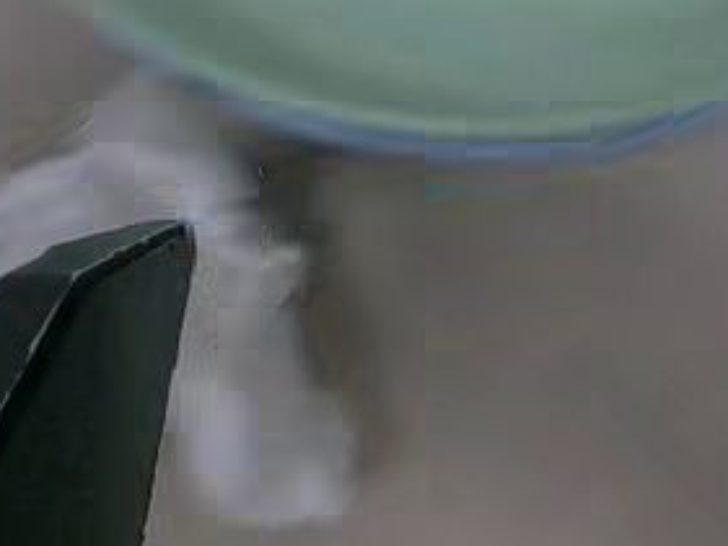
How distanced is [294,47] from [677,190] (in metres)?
0.066

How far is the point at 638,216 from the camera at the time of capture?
15.8 cm

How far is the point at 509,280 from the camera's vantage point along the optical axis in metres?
0.157

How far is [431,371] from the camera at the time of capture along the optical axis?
154 mm

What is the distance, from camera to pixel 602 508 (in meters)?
0.146

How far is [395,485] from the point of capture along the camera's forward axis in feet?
0.490

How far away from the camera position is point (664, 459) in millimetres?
146

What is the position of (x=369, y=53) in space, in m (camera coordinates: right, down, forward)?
(0.001, -0.036, 0.167)

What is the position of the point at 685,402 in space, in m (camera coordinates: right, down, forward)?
(0.046, 0.018, 0.149)

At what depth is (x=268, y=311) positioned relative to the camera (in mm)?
157

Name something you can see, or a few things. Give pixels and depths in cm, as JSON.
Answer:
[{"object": "light blue plate", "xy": [452, 138], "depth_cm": 14.1}]

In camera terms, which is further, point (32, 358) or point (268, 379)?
point (268, 379)

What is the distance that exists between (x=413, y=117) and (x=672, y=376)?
5.3cm

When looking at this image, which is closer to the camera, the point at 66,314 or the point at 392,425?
the point at 66,314

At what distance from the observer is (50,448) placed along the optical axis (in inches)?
2.82

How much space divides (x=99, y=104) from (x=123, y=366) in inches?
3.78

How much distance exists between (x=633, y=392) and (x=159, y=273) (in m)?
0.081
